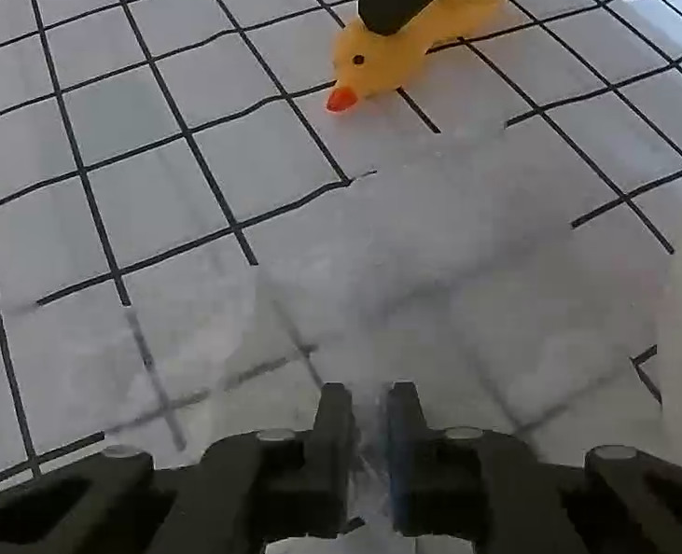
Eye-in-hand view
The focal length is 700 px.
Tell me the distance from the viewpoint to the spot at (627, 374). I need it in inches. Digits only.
6.8
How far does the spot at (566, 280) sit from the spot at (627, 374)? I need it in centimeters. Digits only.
3.3
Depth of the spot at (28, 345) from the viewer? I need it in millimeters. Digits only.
180
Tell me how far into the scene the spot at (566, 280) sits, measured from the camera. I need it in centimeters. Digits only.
19.1
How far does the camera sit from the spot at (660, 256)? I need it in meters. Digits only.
0.196
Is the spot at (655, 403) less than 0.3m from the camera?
yes
